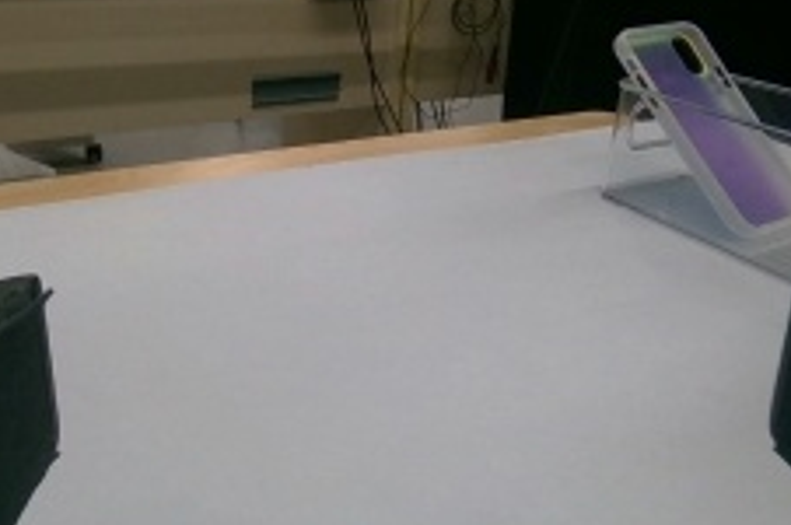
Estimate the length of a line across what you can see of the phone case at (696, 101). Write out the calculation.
True span ≈ 15.0 cm
Edge pixels: (648, 27), (783, 237)
Span in pixels = √((783 − 648)² + (237 − 27)²) = 250 px
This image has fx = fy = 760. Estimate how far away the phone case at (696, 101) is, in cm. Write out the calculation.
Distance from the camera = focal length × true span ÷ span in pixels = 760 × 15.0 ÷ 250 = 45.6 cm
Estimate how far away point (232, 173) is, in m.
0.539
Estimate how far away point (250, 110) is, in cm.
161.0
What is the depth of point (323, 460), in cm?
24.4
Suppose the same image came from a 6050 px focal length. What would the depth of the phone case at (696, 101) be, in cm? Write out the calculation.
Distance from the camera = focal length × true span ÷ span in pixels = 6050 × 15.0 ÷ 250 = 363.0 cm
